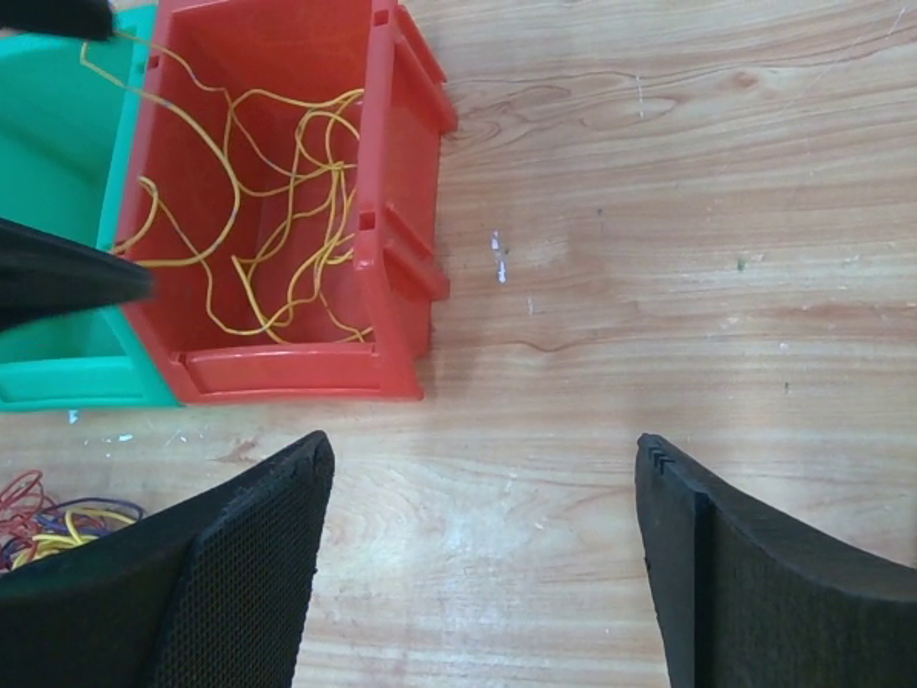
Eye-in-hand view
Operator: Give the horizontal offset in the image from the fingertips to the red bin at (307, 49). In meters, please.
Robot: left 0.092 m
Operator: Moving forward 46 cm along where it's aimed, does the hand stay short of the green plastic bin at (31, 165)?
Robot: no
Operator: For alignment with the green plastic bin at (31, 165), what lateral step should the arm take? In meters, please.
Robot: left 0.256 m
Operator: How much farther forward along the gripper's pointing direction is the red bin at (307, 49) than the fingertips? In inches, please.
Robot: 9.3 in
